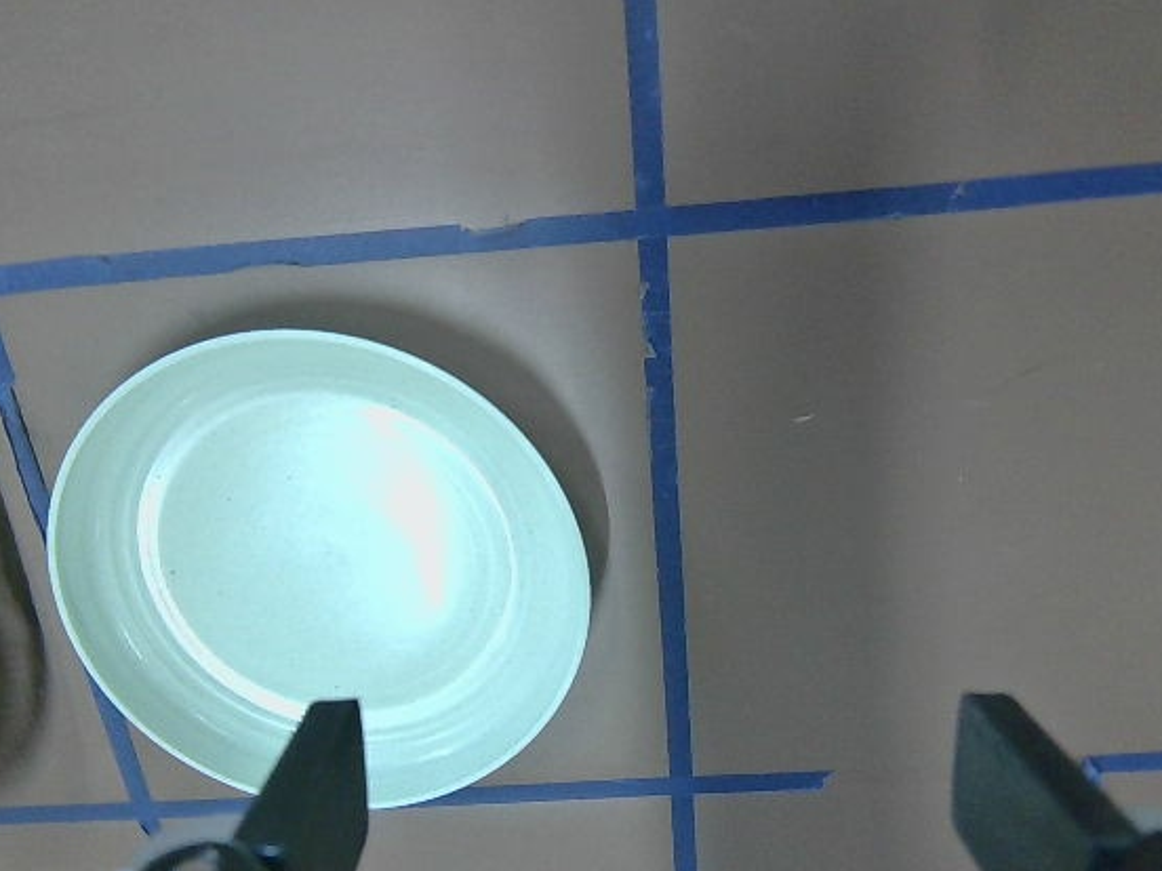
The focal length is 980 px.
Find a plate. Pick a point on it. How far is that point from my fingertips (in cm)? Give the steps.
Where the fingertips would meet: pixel (657, 720), depth ≈ 15.9 cm
Plate: pixel (297, 516), depth ≈ 36.6 cm
Forward = object depth - fingertip depth = 36.6 - 15.9 = 20.7 cm
Right of the fingertips ≈ -11.9 cm
Down from the fingertips ≈ -2.6 cm
Straight-line distance = √(forward² + right² + down²) = √(20.7² + (-11.9)² + (-2.6)²) = 24.0 cm
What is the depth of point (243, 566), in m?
0.38
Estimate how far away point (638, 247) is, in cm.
32.7
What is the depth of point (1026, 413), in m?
0.35
